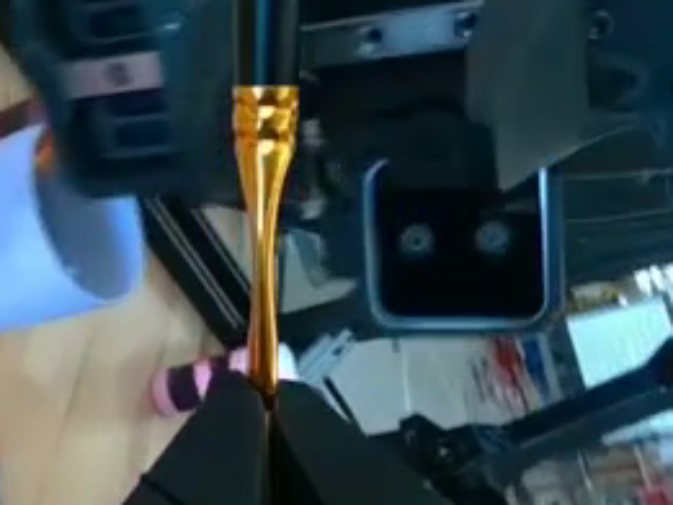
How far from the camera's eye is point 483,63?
113 millimetres

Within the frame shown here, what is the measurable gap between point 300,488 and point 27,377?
40.7cm

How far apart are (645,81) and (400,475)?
104 mm

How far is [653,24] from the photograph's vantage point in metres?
0.154

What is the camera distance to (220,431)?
0.087m

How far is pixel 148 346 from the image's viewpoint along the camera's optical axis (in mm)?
590

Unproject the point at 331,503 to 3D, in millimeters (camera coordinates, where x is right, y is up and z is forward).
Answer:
(-1, -22, 73)

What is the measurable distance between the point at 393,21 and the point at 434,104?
0.88 inches

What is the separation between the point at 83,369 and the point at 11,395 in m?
0.078

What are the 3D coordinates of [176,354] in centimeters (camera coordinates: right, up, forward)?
(-12.3, -7.8, 62.8)

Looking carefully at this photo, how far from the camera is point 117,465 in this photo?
510 mm

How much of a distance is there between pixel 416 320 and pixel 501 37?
0.105 m

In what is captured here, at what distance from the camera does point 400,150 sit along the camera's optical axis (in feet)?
0.664

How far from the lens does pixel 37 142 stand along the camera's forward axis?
29.0cm

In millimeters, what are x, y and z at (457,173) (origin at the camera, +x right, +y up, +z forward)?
(27, 18, 206)

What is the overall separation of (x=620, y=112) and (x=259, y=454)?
0.330ft

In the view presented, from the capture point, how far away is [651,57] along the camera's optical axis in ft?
0.512

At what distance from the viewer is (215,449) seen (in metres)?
0.082
